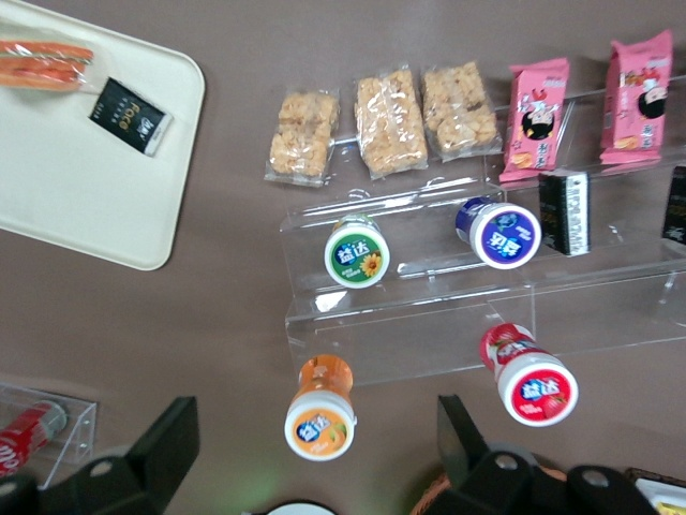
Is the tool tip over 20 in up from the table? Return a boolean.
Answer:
False.
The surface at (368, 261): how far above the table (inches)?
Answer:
Its height is 6.6 in.
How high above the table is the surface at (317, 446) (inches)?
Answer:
It's 9.1 in up.
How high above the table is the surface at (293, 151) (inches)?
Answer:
Its height is 2.0 in.
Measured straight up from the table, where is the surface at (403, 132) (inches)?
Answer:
Its height is 1.8 in.
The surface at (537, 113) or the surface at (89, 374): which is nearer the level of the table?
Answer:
The surface at (89, 374) is lower.
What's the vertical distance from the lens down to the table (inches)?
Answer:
It's 20.1 in up.
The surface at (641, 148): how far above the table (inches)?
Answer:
Its height is 2.4 in.
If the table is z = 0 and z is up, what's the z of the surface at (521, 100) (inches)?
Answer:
It's 2.6 in up.
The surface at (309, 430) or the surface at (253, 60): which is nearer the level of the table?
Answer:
The surface at (253, 60) is lower.
